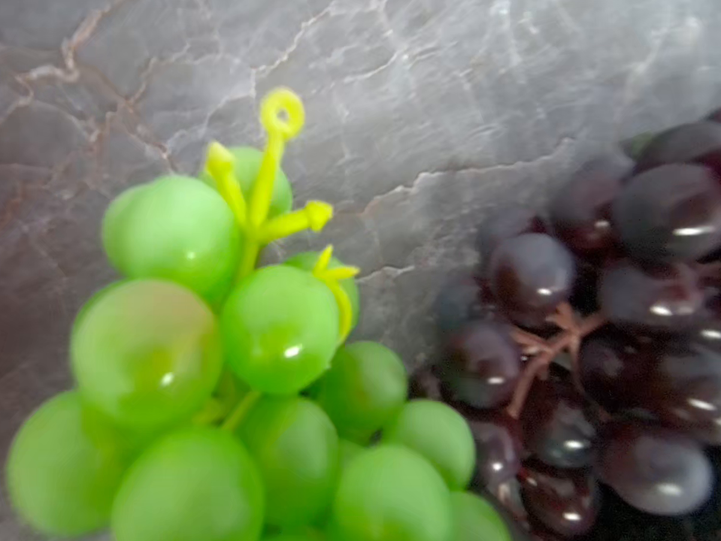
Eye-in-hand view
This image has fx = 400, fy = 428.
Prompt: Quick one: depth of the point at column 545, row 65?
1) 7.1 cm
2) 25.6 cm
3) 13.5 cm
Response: 3

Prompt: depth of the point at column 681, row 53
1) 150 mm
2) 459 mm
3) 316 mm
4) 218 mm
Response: 1

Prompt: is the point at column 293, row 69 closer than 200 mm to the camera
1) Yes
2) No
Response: 1

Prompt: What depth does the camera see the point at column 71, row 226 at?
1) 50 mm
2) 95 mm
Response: 2

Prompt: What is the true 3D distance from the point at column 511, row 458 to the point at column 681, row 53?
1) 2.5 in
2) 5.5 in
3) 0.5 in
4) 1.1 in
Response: 2

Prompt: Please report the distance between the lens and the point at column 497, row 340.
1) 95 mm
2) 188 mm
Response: 1

